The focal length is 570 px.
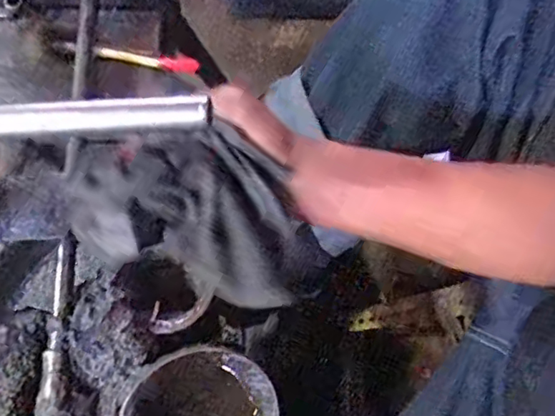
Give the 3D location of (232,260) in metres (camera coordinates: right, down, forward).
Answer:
(-0.028, 0.034, 0.367)

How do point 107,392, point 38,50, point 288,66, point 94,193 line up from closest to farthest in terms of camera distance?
point 94,193
point 107,392
point 38,50
point 288,66

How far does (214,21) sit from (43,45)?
85.9 centimetres

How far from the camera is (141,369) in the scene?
0.480m

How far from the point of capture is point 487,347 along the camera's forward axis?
51.5cm

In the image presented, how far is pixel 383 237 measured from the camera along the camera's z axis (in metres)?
0.420

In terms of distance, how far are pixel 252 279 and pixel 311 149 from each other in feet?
0.326

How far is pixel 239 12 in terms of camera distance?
4.458ft

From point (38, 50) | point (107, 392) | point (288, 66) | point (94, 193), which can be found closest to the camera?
point (94, 193)

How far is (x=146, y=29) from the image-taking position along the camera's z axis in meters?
0.600

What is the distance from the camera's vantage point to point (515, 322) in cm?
51.2

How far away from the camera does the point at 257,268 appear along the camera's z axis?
1.207 feet

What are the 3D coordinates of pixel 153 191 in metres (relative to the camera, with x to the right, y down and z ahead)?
(-0.076, -0.010, 0.353)

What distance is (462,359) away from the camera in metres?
0.521

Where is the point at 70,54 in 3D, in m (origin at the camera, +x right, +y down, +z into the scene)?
(-0.205, -0.152, 0.575)

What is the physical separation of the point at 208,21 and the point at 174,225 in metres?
1.142

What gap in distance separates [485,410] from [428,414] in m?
0.051

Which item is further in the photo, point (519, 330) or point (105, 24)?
point (105, 24)

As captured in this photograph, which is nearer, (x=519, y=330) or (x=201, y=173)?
(x=201, y=173)

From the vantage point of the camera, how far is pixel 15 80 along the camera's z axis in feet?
1.953

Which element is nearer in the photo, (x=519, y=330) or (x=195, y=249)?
(x=195, y=249)

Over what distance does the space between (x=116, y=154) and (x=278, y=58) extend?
3.328ft

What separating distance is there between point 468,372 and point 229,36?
111.2 cm
